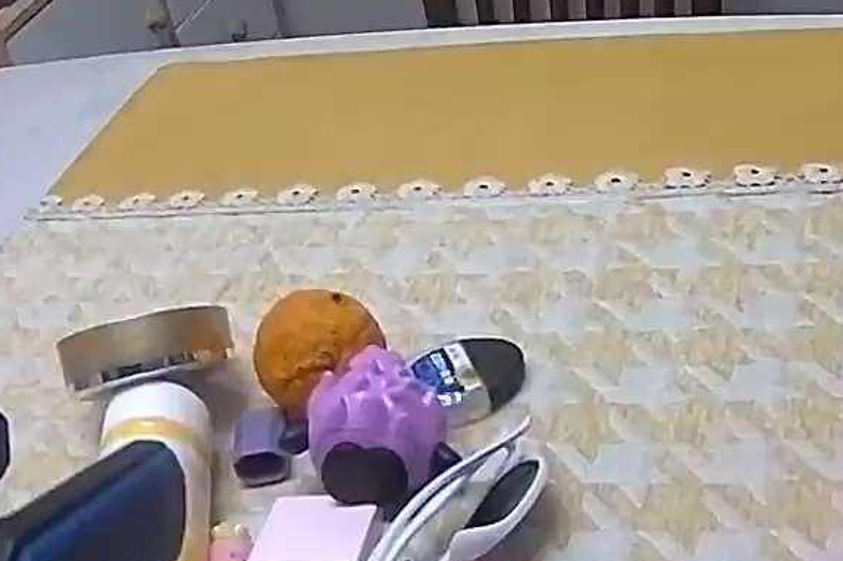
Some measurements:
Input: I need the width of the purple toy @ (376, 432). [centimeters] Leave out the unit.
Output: 5.0
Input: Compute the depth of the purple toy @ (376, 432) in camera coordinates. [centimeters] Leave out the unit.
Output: 38.1
